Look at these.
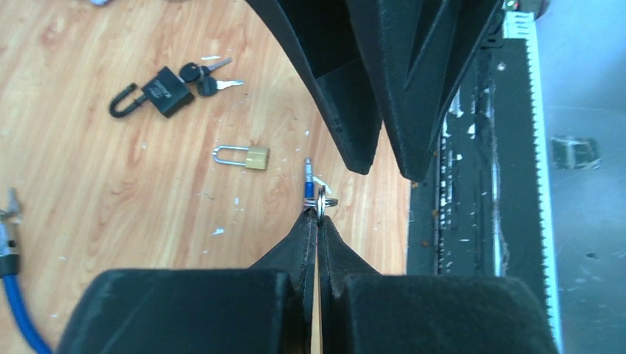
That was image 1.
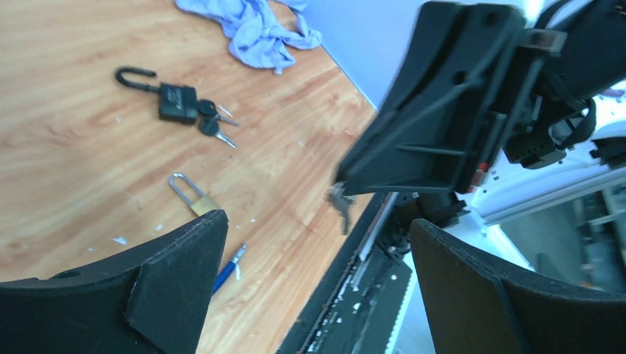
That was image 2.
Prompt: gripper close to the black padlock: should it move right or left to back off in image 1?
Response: right

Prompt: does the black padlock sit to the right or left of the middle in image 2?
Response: left

